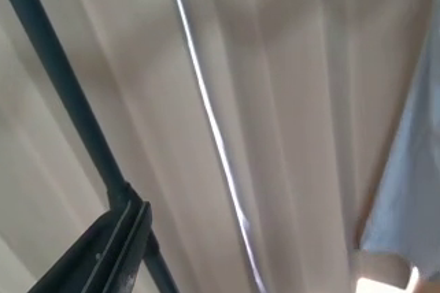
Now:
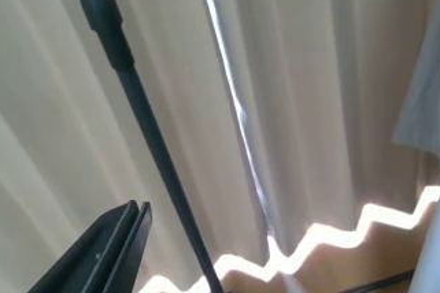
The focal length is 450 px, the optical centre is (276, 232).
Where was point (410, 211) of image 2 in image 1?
[403, 286]
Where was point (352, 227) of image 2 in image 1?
out of view
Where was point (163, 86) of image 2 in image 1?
[168, 200]
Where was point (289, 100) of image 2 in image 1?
[290, 203]
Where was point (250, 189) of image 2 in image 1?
[251, 284]
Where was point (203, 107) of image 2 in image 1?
[207, 217]
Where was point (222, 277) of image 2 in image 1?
out of view
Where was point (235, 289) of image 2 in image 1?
out of view
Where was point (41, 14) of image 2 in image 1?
[52, 156]
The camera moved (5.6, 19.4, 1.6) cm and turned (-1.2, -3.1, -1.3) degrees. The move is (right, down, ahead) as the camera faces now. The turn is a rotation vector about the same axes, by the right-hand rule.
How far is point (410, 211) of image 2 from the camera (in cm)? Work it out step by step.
In image 1: (403, 286)
Lens distortion: small
Corrected for the turn = (403, 286) rotated by (1.2, 3.1, 1.3) degrees = (428, 280)
Disparity in y = 280 - 211 = 69 px
Pixels from centre = 280 - 232 = 48 px
Depth = (focal length * move down - pixels from centre * move ahead) / disparity = (450 * 19.4 - 48 * 1.6) / 69 = (8730 - 76.8) / 69 = 8653.2 / 69 = 125.4 cm
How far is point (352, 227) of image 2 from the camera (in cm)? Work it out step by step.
In image 1: out of view, so can't triangulate
Depth ≈ 121.9 cm
